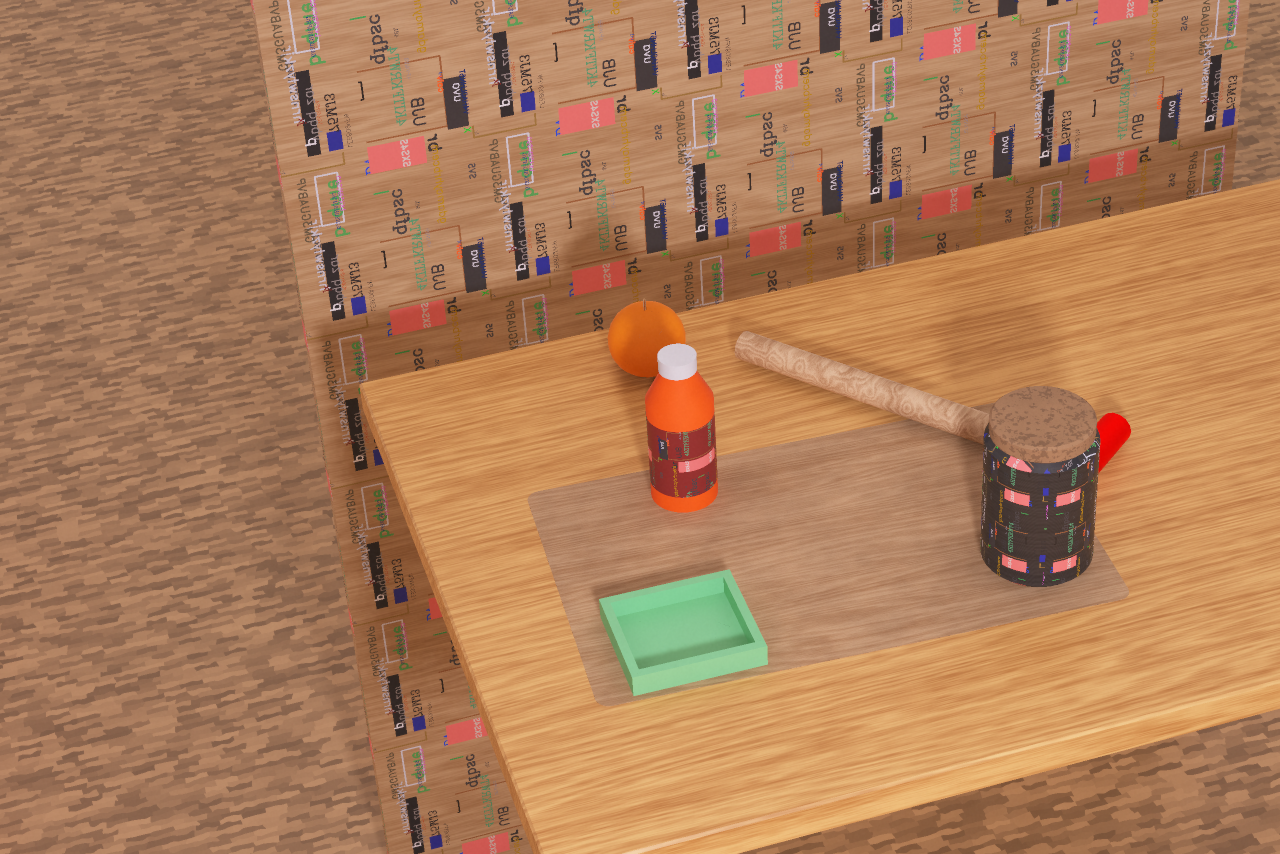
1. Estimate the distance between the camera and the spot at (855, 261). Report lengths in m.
2.65 m
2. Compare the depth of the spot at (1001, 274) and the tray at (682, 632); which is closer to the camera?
The tray at (682, 632)
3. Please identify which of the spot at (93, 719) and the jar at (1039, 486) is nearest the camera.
The jar at (1039, 486)
